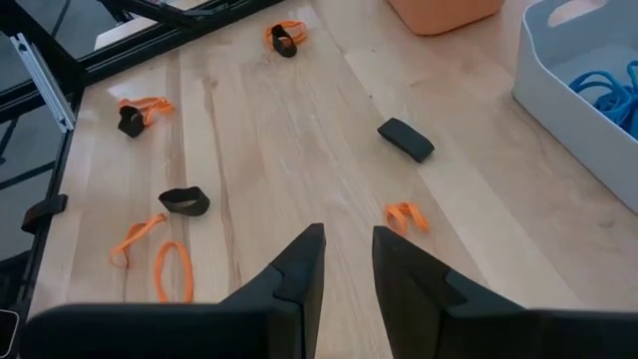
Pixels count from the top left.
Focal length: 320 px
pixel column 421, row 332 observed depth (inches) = 3
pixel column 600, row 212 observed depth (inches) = 10
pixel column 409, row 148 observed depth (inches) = 12
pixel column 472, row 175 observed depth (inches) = 11
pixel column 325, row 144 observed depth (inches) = 14
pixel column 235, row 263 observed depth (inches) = 12
